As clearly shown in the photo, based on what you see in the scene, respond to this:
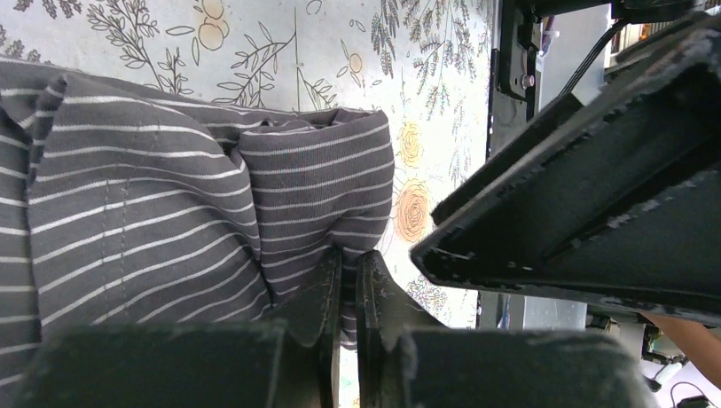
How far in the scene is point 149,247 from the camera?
11.0 cm

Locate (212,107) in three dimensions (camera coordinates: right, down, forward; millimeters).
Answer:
(-48, -31, 123)

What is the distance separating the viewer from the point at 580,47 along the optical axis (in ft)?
1.733

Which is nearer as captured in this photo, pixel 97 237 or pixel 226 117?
pixel 97 237

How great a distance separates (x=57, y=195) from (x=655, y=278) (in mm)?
152

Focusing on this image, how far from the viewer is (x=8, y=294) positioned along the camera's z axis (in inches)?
3.59

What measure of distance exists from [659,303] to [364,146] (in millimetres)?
92

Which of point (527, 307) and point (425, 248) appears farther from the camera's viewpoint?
point (527, 307)

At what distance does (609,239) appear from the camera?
0.094m

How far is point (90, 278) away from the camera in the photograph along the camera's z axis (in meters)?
0.101

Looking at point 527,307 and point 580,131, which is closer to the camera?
point 580,131

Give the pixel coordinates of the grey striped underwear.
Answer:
(160,207)

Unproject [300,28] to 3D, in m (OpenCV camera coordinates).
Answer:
(-0.026, -0.074, 0.162)

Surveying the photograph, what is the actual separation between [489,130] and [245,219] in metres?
0.256

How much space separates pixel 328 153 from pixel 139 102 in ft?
0.180

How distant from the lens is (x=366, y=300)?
0.296 feet

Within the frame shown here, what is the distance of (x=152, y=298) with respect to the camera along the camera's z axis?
0.372 ft

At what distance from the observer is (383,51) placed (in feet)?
0.679
